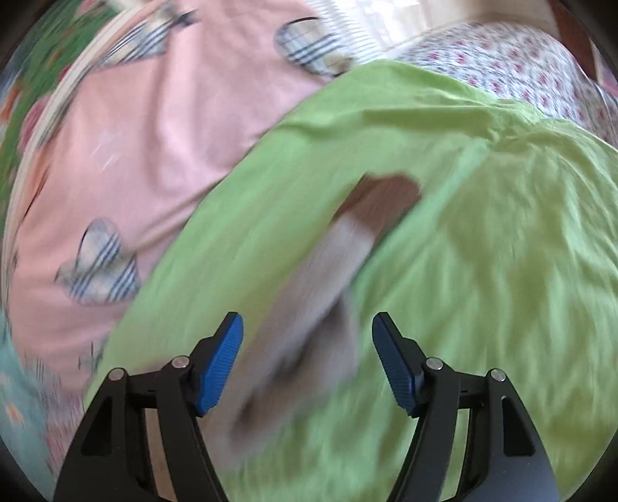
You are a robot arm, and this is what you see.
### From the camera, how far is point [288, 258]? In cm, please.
23.3 centimetres

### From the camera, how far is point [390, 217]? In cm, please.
16.2 centimetres

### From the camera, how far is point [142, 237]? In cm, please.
33.5 centimetres

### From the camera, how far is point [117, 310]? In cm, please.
38.0 centimetres

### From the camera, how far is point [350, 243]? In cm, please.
16.0 centimetres

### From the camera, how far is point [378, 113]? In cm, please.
24.6 centimetres

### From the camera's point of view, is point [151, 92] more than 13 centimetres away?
yes

